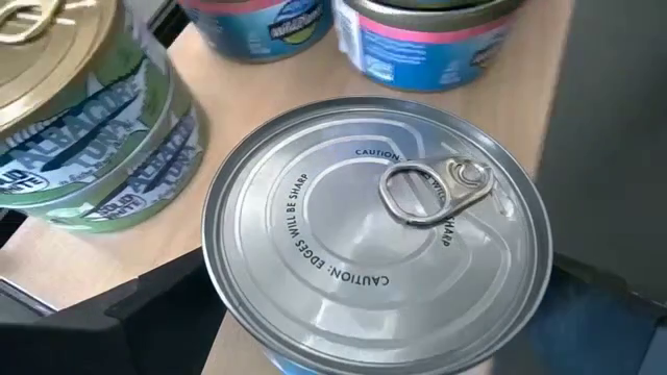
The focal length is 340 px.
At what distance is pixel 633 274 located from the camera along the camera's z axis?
11.9cm

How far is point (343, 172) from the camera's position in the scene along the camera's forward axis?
8.8 centimetres

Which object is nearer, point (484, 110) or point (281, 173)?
point (281, 173)

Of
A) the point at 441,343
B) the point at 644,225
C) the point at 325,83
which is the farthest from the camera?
the point at 325,83

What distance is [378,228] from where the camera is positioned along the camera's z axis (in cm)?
8.0

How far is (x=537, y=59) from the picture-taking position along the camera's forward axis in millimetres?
158

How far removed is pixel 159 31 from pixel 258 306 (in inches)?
17.59

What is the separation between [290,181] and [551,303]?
71 millimetres

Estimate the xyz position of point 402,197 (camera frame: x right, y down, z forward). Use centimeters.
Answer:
(1.6, 0.2, 8.4)

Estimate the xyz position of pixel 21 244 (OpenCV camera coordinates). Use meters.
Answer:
(-0.139, 0.023, 0.147)

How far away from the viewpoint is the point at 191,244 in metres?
0.14

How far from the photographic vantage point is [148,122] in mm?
119

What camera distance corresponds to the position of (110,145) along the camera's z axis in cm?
11.1

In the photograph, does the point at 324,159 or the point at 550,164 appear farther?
the point at 550,164

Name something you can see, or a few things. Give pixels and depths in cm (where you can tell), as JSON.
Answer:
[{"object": "round wall", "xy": [273, 360]}, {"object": "green label", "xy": [72, 124], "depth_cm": 9.7}, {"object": "silver-lidded tin", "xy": [376, 259], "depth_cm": 7.6}]

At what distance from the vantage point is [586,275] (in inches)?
2.98

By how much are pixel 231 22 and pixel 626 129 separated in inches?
7.12

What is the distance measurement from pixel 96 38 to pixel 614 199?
0.621 feet
